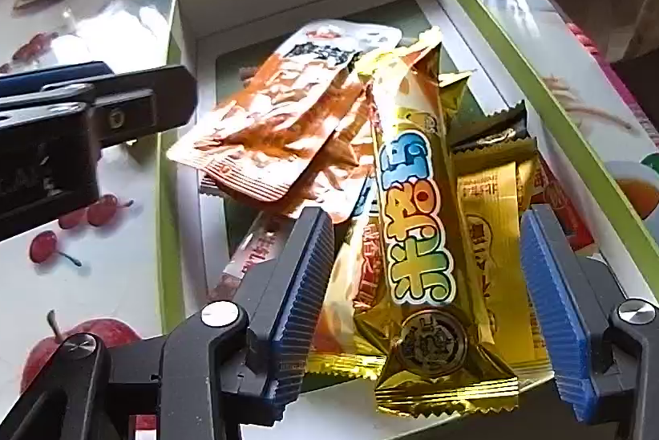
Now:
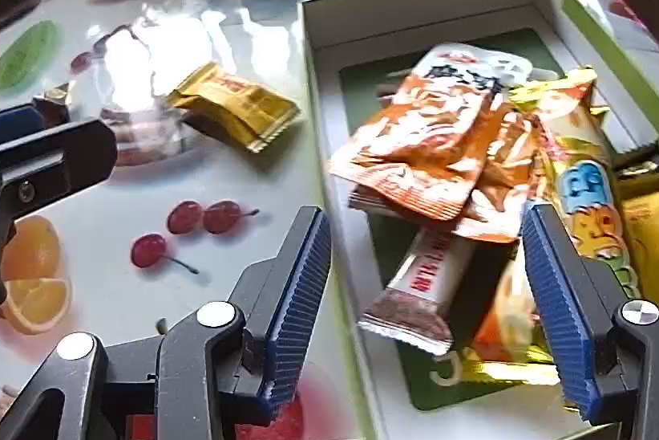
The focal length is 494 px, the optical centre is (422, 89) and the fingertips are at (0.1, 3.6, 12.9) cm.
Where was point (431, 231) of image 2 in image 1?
[266, 213]
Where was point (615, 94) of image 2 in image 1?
[487, 58]
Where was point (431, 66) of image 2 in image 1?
[294, 44]
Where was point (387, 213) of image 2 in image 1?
[227, 196]
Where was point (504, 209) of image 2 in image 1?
[343, 189]
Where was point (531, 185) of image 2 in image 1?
[373, 162]
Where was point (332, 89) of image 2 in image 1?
[208, 78]
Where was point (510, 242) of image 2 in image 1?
[342, 222]
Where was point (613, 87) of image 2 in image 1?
[485, 51]
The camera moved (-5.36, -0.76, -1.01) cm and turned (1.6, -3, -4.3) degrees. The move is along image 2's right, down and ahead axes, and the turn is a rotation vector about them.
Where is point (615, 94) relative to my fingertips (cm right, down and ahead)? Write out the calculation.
Same point in image 1: (487, 58)
Lens distortion: too large to triangulate
Depth by eye ≈ 23.4 cm
Right of the camera ≈ 9.7 cm
Down from the camera ≈ 0.2 cm
Offset = (right, down, depth) - fingertips = (9.7, 0.2, 23.4) - (0.1, 3.6, 12.9) = (9.6, -3.4, 10.5) cm
Between the fingers? no
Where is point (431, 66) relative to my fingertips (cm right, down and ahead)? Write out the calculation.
Same point in image 1: (294, 44)
Lens distortion: small
Without the rotation = (294, 44) rotated by (-1.6, 3, 4.3) degrees = (325, 50)
Shift in x = 325 - 431 = -106 px
Pixels from centre = 325 - 422 = -97 px
Depth = (focal length × move right - pixels from centre × move ahead) / shift = (494 × (-5.36) - (-97) × (-1.01)) / (-106) = (-2647.84 - 97.97) / (-106) = -2745.81 / (-106) = 25.9 cm
Right of the camera = (x - centre x) × depth / focal length = (431 - 422) × 25.9 / 494 = 0.5 cm
Down from the camera = (y - centre y) × depth / focal length = (66 - 89) × 25.9 / 494 = -1.2 cm
Offset = (right, down, depth) - fingertips = (0.5, -1.2, 25.9) - (0.1, 3.6, 12.9) = (0.4, -4.8, 13.0) cm
Between the fingers? no
